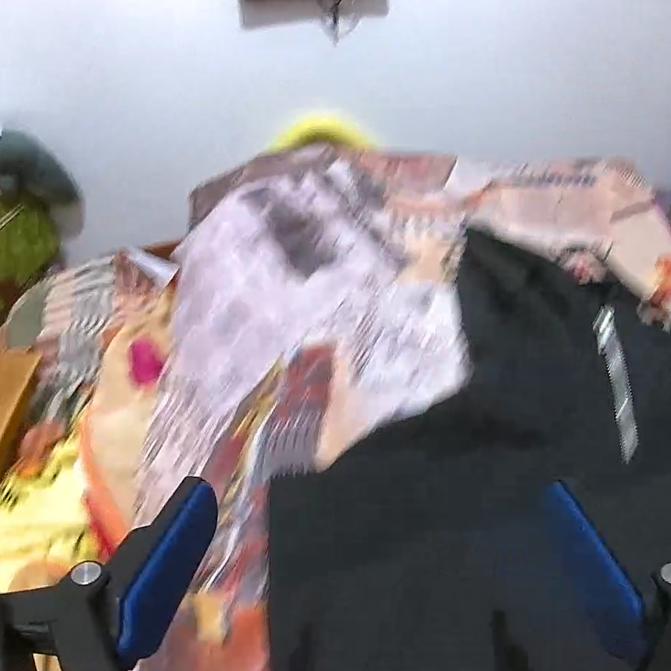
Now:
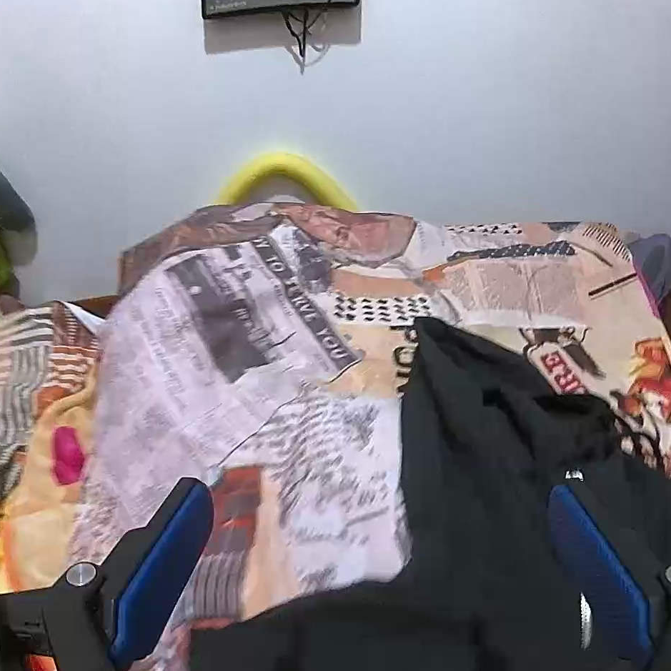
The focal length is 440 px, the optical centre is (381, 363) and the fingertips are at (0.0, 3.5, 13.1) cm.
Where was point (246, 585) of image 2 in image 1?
[322, 441]
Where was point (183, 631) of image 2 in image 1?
[262, 489]
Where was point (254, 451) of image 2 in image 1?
[325, 335]
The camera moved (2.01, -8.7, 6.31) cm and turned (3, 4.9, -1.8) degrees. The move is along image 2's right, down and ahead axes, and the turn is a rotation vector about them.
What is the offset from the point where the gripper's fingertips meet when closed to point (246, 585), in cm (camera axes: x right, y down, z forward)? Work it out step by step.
Same point in image 1: (322, 441)
Lens distortion: too large to triangulate
Estimated depth ~ 30.1 cm
Right of the camera ~ -10.5 cm
Down from the camera ~ 17.4 cm
Offset = (right, down, depth) - fingertips = (-10.5, 17.4, 30.1) - (0.0, 3.5, 13.1) = (-10.5, 13.9, 17.0) cm
Between the fingers? no
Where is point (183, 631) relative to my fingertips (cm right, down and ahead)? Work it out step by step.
Same point in image 1: (262, 489)
Lens distortion: too large to triangulate
Estimated depth ~ 26.9 cm
Right of the camera ~ -15.3 cm
Down from the camera ~ 20.8 cm
Offset = (right, down, depth) - fingertips = (-15.3, 20.8, 26.9) - (0.0, 3.5, 13.1) = (-15.3, 17.3, 13.8) cm
Between the fingers? no
